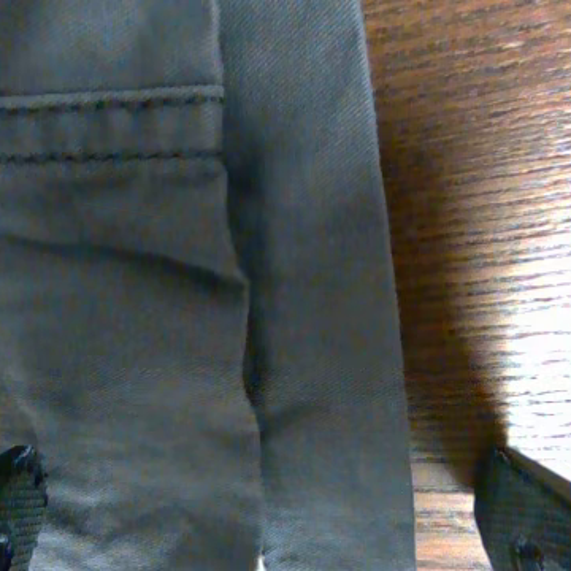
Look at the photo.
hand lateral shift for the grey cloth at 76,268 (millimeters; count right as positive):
-34
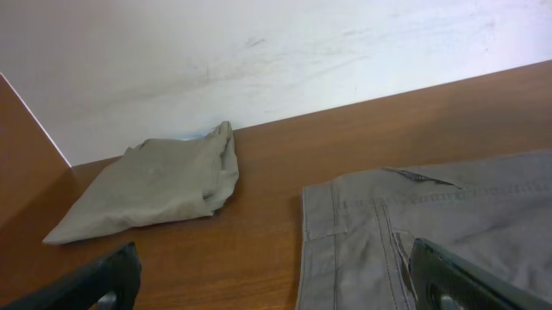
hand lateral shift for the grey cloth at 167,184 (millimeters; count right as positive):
-179
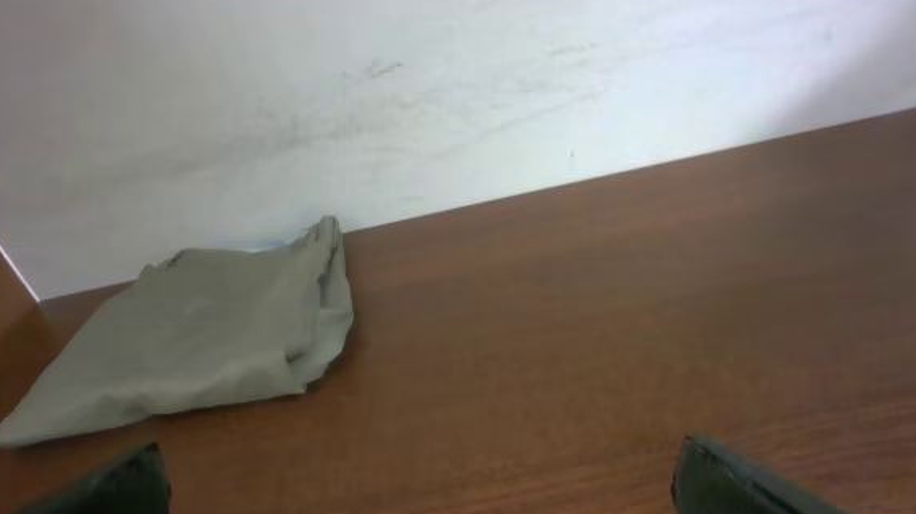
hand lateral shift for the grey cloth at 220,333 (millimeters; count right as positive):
-180
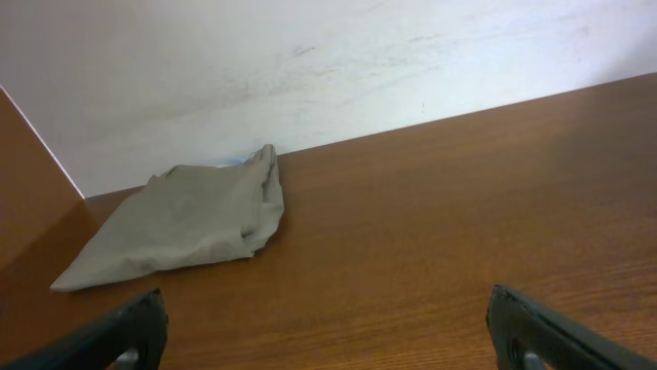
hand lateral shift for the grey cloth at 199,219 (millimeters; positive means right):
-180
